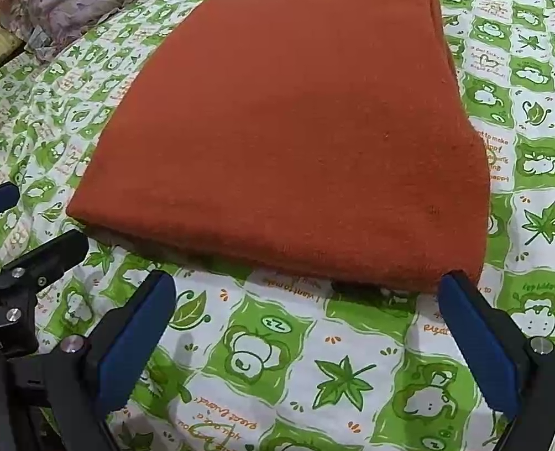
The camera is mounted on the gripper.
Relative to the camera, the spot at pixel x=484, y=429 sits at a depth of 101 mm.
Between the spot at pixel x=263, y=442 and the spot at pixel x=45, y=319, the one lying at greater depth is the spot at pixel x=45, y=319.
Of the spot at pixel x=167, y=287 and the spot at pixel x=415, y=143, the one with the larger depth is the spot at pixel x=415, y=143.
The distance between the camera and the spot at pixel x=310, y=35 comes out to 197 mm.
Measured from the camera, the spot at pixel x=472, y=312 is 87 mm away.
